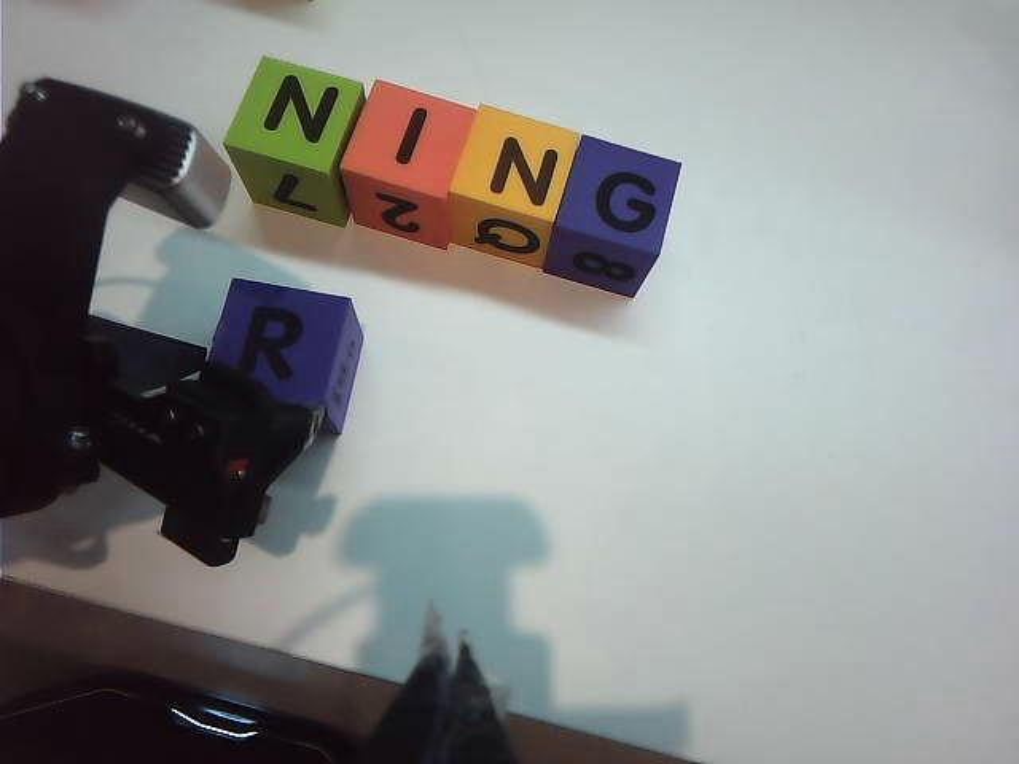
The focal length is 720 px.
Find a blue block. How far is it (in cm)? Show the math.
Location: (621, 190)
Opposite edges: (593, 286), (633, 150)
Size in the image = √((633 - 593)² + (286 - 150)²) = 142 px
Actual size ≈ 6.9 cm
Depth = focal length · actual size / size in the image = 720 · 6.9 / 142 = 35.0 cm
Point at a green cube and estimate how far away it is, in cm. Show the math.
Location: (295, 118)
Opposite edges: (278, 207), (316, 70)
Size in the image = √((316 - 278)² + (207 - 70)²) = 142 px
Actual size ≈ 6.9 cm
Depth = focal length · actual size / size in the image = 720 · 6.9 / 142 = 35.0 cm
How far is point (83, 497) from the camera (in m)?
0.329
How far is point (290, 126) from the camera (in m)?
0.335
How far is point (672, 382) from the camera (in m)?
0.372
